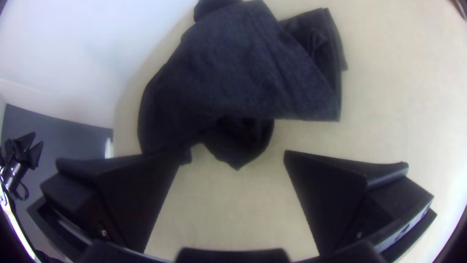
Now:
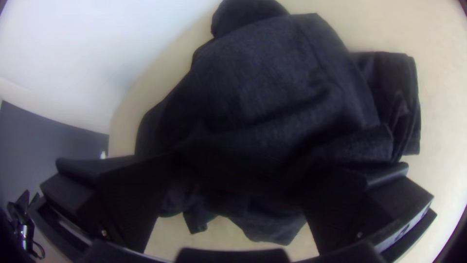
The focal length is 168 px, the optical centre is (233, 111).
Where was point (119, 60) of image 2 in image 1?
[120, 53]
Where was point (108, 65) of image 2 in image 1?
[111, 58]
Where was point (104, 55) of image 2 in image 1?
[107, 49]
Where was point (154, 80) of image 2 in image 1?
[152, 64]
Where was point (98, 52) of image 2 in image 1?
[101, 47]
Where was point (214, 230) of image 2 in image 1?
[195, 164]
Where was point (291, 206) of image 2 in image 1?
[234, 113]
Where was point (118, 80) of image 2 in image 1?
[119, 71]
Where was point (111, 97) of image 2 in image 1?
[113, 89]
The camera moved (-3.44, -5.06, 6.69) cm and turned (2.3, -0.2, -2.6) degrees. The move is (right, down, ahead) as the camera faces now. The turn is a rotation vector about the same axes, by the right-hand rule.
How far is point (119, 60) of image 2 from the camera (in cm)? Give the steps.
In image 1: (120, 53)
Lens distortion: too large to triangulate
Estimated depth ≈ 47.9 cm
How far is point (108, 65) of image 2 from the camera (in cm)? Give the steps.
In image 1: (111, 58)
Lens distortion: too large to triangulate
Estimated depth ≈ 48.5 cm
